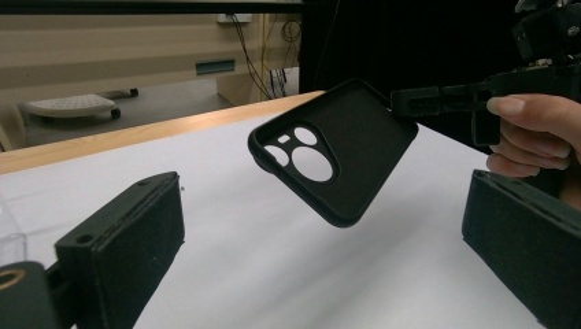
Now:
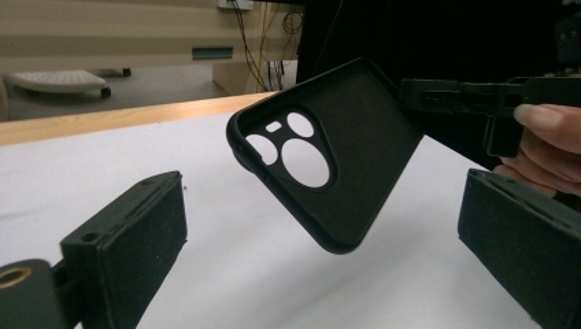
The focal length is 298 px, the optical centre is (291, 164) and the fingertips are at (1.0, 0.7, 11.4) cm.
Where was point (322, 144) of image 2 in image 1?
[325, 149]
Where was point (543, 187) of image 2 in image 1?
[528, 166]
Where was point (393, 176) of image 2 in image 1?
[387, 169]
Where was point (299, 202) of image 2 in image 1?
[309, 191]
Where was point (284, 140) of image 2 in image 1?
[293, 148]
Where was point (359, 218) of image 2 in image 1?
[359, 200]
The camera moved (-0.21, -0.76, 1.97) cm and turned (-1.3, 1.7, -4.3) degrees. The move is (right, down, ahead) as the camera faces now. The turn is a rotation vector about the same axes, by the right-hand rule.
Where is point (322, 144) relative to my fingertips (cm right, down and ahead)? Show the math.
Same point in image 1: (325, 149)
Lens distortion: small
Corrected for the turn = (325, 149) rotated by (1.3, -1.7, 4.3) degrees = (317, 145)
Disparity in x = 317 - 322 = -5 px, too small to triangulate
Depth ~ 16.9 cm
Right of the camera = (x - centre x) * depth / focal length = (322 - 291) * 16.9 / 298 = 1.8 cm
Down from the camera = (y - centre y) * depth / focal length = (144 - 164) * 16.9 / 298 = -1.1 cm
Offset = (right, down, depth) - fingertips = (1.8, -1.1, 16.9) - (1.0, 0.7, 11.4) = (0.8, -1.8, 5.5) cm
If I closed now, would that point be between the fingertips? no
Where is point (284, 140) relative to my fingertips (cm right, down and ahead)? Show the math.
Same point in image 1: (293, 148)
Lens distortion: small
Corrected for the turn = (293, 148) rotated by (1.3, -1.7, 4.3) degrees = (286, 141)
Disparity in x = 286 - 284 = 2 px, too small to triangulate
Depth ~ 15.3 cm
Right of the camera = (x - centre x) * depth / focal length = (284 - 291) * 15.3 / 298 = -0.4 cm
Down from the camera = (y - centre y) * depth / focal length = (140 - 164) * 15.3 / 298 = -1.2 cm
Offset = (right, down, depth) - fingertips = (-0.4, -1.2, 15.3) - (1.0, 0.7, 11.4) = (-1.4, -1.9, 3.9) cm
If I closed now, would that point be between the fingertips? no
